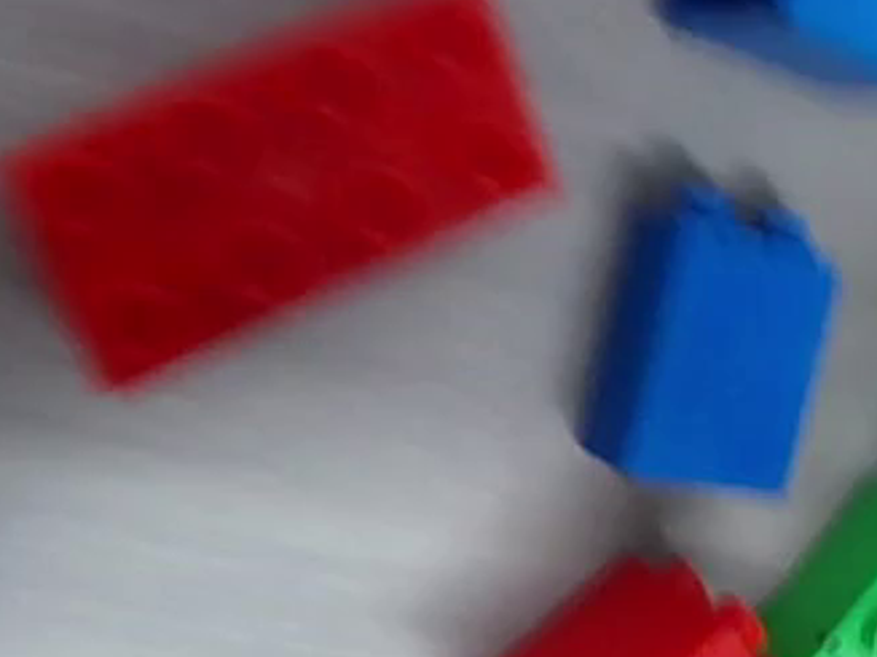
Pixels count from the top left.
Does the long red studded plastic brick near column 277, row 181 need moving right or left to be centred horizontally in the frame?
Right.
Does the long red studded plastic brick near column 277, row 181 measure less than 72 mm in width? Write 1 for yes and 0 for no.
1
